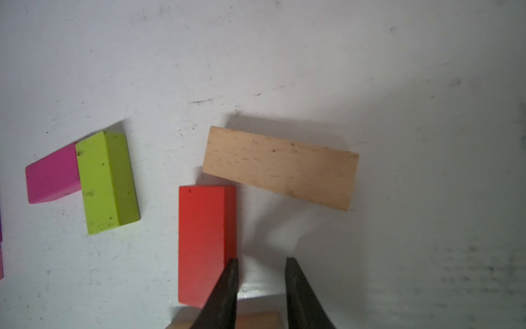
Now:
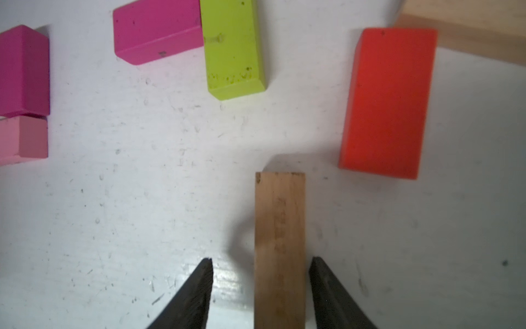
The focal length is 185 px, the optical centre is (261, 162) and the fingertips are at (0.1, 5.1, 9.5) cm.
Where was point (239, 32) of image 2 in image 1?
[103, 188]
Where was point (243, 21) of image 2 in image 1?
[105, 179]
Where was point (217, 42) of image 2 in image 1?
[91, 196]
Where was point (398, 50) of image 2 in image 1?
[202, 203]
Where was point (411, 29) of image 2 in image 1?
[208, 186]
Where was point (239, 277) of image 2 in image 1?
out of view
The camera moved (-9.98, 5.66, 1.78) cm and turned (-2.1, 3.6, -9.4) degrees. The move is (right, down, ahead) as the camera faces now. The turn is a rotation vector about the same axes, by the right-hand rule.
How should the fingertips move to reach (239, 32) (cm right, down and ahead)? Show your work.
Same point in image 1: (103, 188)
Lens distortion: small
Corrected for the turn = (103, 188) rotated by (2.1, -3.6, 9.4) degrees = (80, 154)
Parallax in x = 80 − 239 = -159 px
Pixels from centre = 80 − 261 = -181 px
Depth = (focal length × move right − pixels from centre × move ahead) / parallax = (185 × (-9.98) − (-181) × 1.78) / (-159) = (-1846.3 − (-322.18)) / (-159) = -1524.12 / (-159) = 9.6 cm
Right of the camera ≈ -1.2 cm
Down from the camera ≈ -6.3 cm
From the fingertips = (right, down, depth) − fingertips = (-1.2, -6.3, 9.6) − (0.1, 5.1, 9.5) = (-1.3, -11.4, 0.1) cm
Would closing now pinch that exact spot? no
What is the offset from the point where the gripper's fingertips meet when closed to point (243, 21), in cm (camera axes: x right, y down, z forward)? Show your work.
Same point in image 1: (105, 179)
Lens distortion: small
Corrected for the turn = (105, 179) rotated by (2.1, -3.6, 9.4) degrees = (84, 145)
Parallax in x = 84 − 243 = -159 px
Pixels from centre = 84 − 261 = -177 px
Depth = (focal length × move right − pixels from centre × move ahead) / parallax = (185 × (-9.98) − (-177) × 1.78) / (-159) = (-1846.3 − (-315.06)) / (-159) = -1531.24 / (-159) = 9.6 cm
Right of the camera ≈ -0.9 cm
Down from the camera ≈ -6.8 cm
From the fingertips = (right, down, depth) − fingertips = (-0.9, -6.8, 9.6) − (0.1, 5.1, 9.5) = (-1.0, -11.9, 0.1) cm
Would closing now pinch that exact spot? no
